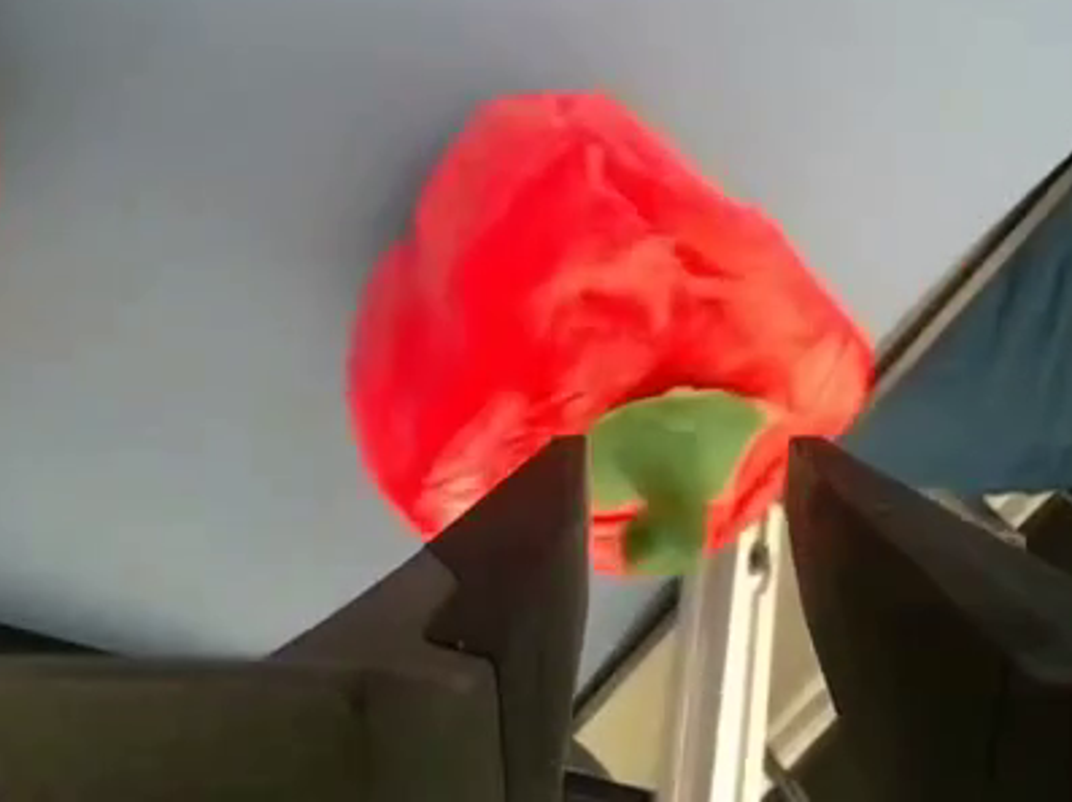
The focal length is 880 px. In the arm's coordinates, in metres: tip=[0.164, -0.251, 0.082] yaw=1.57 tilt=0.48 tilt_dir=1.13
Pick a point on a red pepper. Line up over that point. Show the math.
Red pepper: pixel (571, 292)
Where the gripper would land: (681, 477)
Error right in the picture ≈ -0.009 m
Error up in the picture ≈ 0.023 m
Picture right, in the arm's axes = (cos(yaw), sin(yaw)) = (cos(1.57), sin(1.57)) = (0.001, 1.000)
Picture up, in the arm's axes = (-sin(yaw), cos(yaw)) = (-1.000, 0.001)
Move = error right × picture right + error up × picture up = -0.009 × (0.001, 1.000) + 0.023 × (-1.000, 0.001) = (-0.023, -0.009) m
New position = tip + move = (0.164, -0.251) + (-0.023, -0.009) = (0.141, -0.260) m
Distance to move = √((-0.023)² + (-0.009)²) = 0.025 m
Lined up before moving (within 0.02 m)? 0.025 ≥ 0.02, so no
